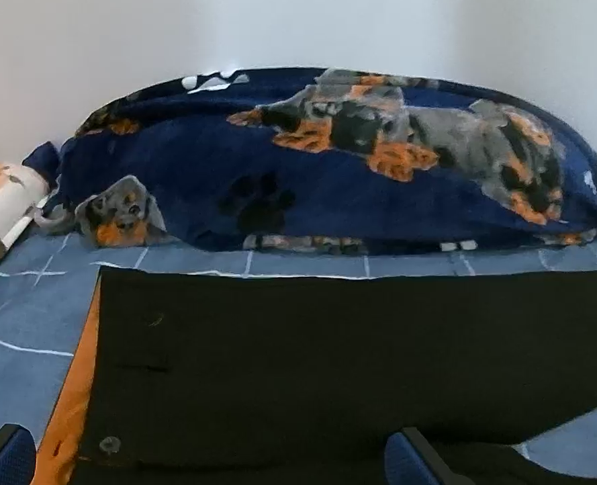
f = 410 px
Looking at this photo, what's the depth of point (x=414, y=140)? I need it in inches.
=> 17.3 in
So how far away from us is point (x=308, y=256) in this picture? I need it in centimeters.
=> 44.0 cm
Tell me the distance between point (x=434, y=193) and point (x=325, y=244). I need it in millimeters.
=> 132 mm
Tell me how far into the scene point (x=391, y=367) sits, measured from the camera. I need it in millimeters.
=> 305 mm
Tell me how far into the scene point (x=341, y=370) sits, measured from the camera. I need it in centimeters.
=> 30.5 cm
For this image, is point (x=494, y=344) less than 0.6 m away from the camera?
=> yes
